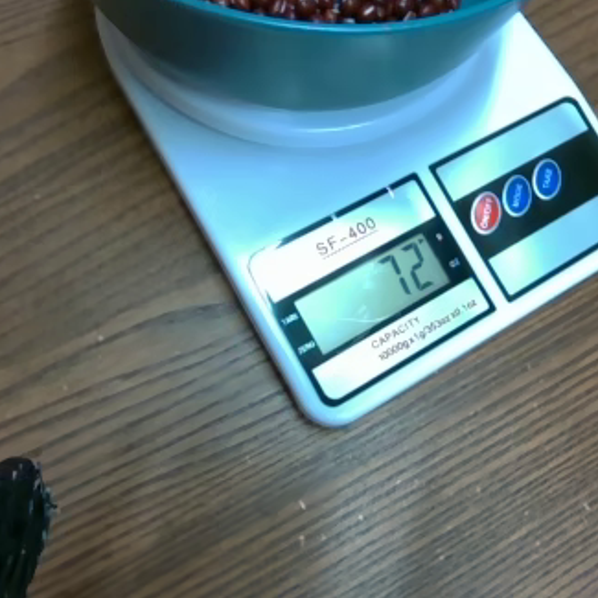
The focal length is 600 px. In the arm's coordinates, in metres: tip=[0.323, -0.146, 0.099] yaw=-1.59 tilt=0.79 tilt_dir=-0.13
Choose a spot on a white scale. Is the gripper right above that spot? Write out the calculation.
White scale: at (407, 216)
Where the gripper would land: (300, 489)
Gap right in the image: about 0.033 m
Gap up in the image: about 0.090 m
Image right, in the arm's axes = (cos(yaw), sin(yaw)) = (cos(-1.59), sin(-1.59)) = (-0.019, -1.000)
Image up, in the arm's axes = (-sin(yaw), cos(yaw)) = (1.000, -0.019)
Move = gap right * image right + gap up * image up = 0.033 * (-0.019, -1.000) + 0.090 * (1.000, -0.019) = (0.089, -0.035) m
Goal = tip + move = (0.323, -0.146) + (0.089, -0.035) = (0.412, -0.181) m
Length of the move = sqrt(0.089^2 + (-0.035)^2) = 0.096 m
Lined up (within 0.02 m)? 0.096 >= 0.02, so no
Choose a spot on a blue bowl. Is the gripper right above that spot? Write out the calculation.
Blue bowl: at (286, 63)
Where the gripper would land: (300, 489)
Gap right in the image: about -0.011 m
Gap up in the image: about 0.098 m
Image right, in the arm's axes = (cos(yaw), sin(yaw)) = (cos(-1.59), sin(-1.59)) = (-0.019, -1.000)
Image up, in the arm's axes = (-sin(yaw), cos(yaw)) = (1.000, -0.019)
Move = gap right * image right + gap up * image up = -0.011 * (-0.019, -1.000) + 0.098 * (1.000, -0.019) = (0.098, 0.009) m
Goal = tip + move = (0.323, -0.146) + (0.098, 0.009) = (0.421, -0.137) m
Length of the move = sqrt(0.098^2 + 0.009^2) = 0.098 m
Lined up (within 0.02 m)? 0.098 >= 0.02, so no
